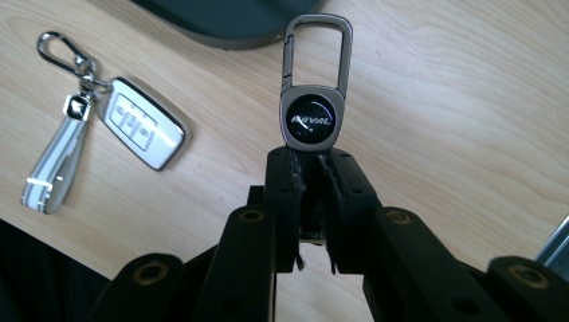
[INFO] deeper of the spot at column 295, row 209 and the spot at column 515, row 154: the spot at column 515, row 154
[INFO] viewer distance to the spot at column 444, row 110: 21.5 cm
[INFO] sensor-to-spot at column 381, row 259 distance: 6.6 cm
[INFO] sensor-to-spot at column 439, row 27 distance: 20.8 cm
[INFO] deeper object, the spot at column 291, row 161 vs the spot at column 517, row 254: the spot at column 517, row 254
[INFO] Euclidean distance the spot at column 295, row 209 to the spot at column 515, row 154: 22.3 cm
